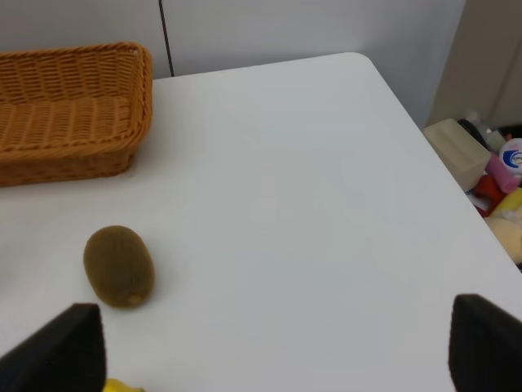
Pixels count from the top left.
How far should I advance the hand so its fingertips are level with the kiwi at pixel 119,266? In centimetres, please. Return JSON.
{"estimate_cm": 24.6}
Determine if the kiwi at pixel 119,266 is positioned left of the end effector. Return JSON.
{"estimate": true}
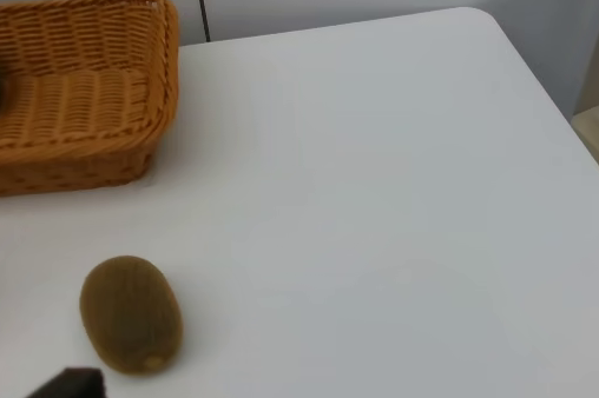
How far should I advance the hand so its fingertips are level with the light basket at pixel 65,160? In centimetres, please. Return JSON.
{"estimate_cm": 36.0}
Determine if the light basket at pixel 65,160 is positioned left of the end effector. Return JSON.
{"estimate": true}
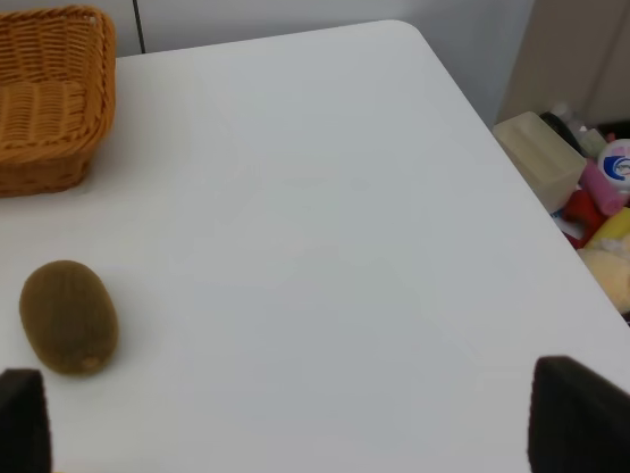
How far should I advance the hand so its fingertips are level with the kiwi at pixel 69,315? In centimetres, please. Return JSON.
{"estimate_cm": 24.7}
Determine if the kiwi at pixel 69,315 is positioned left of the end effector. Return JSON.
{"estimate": true}
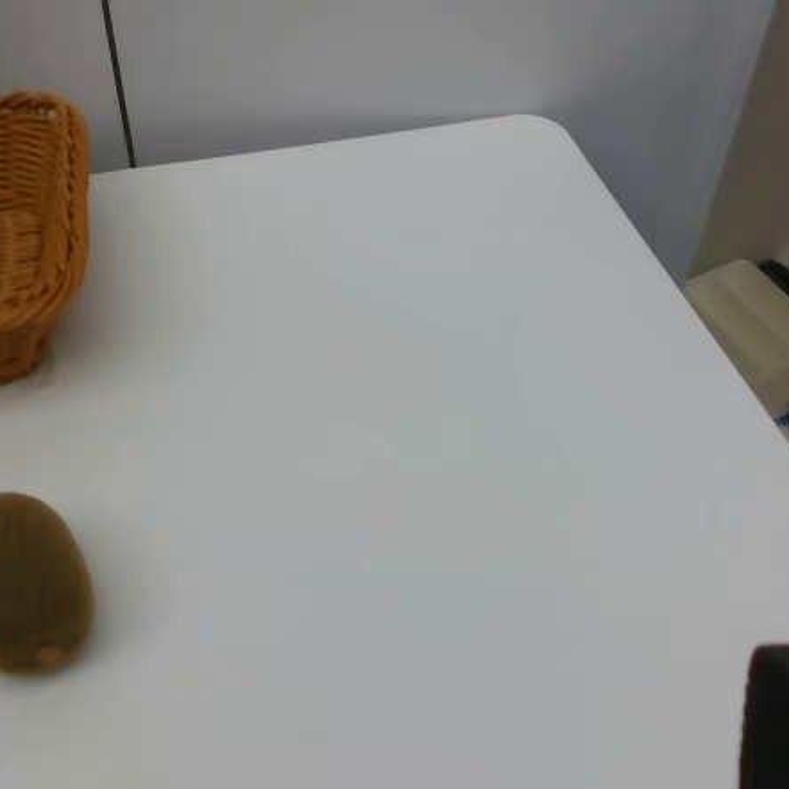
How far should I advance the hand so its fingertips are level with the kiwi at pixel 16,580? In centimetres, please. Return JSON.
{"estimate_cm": 24.7}
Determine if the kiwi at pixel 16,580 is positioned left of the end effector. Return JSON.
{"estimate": true}
